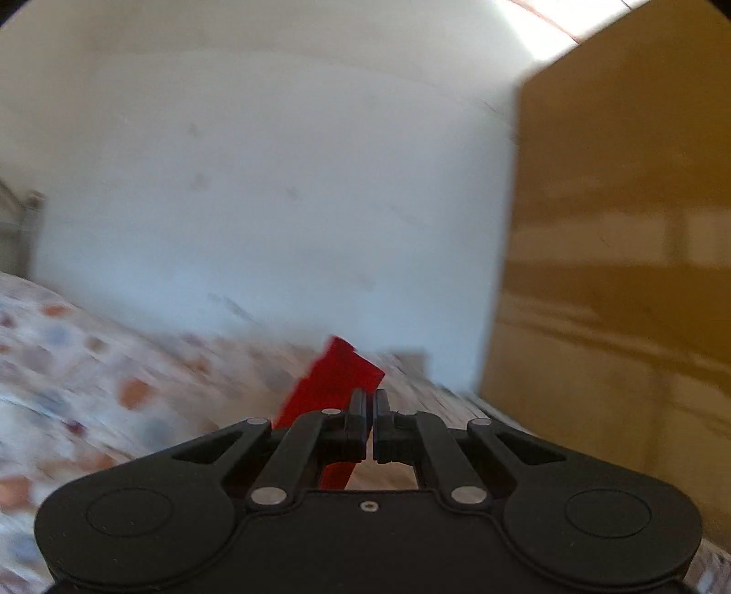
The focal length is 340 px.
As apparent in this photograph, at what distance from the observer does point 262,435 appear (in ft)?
0.290

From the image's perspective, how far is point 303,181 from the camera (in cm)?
129.6

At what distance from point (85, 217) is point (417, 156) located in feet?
5.056

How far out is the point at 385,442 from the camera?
0.098 metres

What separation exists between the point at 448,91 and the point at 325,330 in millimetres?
1281

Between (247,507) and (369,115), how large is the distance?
155.7 cm

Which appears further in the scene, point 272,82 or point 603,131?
point 272,82

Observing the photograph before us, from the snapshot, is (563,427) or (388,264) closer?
(563,427)

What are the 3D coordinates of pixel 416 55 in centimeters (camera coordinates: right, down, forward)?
(23.1, -128.8, 131.9)

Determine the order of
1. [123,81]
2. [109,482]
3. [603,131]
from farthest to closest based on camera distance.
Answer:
[123,81] → [603,131] → [109,482]

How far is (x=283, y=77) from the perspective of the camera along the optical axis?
1.216 meters

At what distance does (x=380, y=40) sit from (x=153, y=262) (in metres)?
1.474

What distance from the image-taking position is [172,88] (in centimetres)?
110.7

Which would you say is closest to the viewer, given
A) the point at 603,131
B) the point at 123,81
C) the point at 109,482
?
the point at 109,482

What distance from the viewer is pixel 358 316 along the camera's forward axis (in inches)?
55.09

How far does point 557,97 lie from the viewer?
109.9 centimetres

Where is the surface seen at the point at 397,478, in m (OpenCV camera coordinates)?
(0.042, 0.249, 0.478)

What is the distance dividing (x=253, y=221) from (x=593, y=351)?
1305 millimetres

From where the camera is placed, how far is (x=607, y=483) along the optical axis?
5.4cm

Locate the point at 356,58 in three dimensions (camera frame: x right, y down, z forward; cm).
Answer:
(-6.2, -120.3, 126.8)

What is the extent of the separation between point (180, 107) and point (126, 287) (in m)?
0.824

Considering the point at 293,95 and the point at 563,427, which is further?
the point at 293,95

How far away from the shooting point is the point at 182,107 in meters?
1.136
